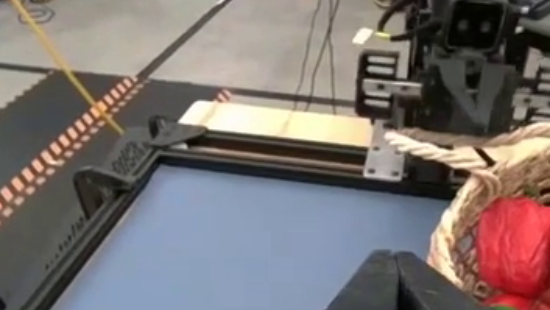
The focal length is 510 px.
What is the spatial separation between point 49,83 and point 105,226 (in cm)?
253.3

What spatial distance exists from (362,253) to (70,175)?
186.7cm

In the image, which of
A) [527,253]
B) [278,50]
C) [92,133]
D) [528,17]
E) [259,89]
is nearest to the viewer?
[527,253]

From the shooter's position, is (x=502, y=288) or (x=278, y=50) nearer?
(x=502, y=288)

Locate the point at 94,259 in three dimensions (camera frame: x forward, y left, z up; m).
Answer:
(0.586, 0.198, -0.117)

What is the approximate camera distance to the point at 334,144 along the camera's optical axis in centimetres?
71.6

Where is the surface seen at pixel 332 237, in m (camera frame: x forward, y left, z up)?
(0.583, -0.069, -0.097)

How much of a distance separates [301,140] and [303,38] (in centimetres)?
266.6

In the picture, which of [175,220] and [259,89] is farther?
[259,89]

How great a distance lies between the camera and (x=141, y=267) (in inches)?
22.49

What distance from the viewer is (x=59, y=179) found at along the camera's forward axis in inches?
85.03

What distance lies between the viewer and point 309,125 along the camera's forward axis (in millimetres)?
778

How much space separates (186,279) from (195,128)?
0.884 ft

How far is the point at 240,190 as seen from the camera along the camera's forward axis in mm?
668

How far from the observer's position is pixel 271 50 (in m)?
3.166

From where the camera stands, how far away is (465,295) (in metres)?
0.078

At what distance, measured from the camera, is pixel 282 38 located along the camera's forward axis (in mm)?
3299

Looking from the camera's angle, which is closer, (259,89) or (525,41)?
(525,41)

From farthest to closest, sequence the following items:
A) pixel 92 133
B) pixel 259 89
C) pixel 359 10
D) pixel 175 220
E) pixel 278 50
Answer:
pixel 359 10 > pixel 278 50 > pixel 259 89 > pixel 92 133 > pixel 175 220

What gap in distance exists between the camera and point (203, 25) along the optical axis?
354.2 centimetres

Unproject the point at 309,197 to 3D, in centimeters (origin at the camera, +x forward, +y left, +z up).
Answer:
(64.9, -4.6, -5.4)

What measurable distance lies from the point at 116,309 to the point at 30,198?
1730mm

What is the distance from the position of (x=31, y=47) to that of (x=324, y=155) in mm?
3092
